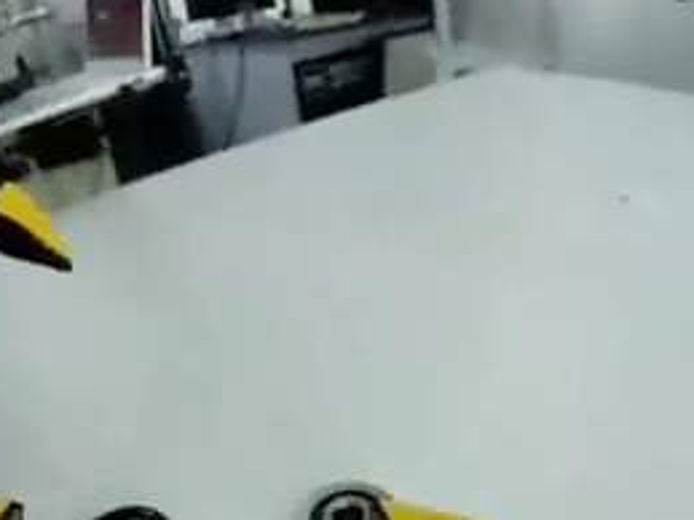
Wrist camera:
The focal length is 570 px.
Give the depth of the spot at [497, 73] relative to the camera. Measure in inches.
43.8 inches

What's the z-distance of the spot at [609, 357] from the camera? Measure in inches.
12.4 inches

In three-dimensional space, how far apart are the spot at [242, 60] and the spot at [497, 73]? Measure in inches.
49.5 inches

Would you say the spot at [561, 446] or the spot at [242, 60] is farther from the camera?
the spot at [242, 60]

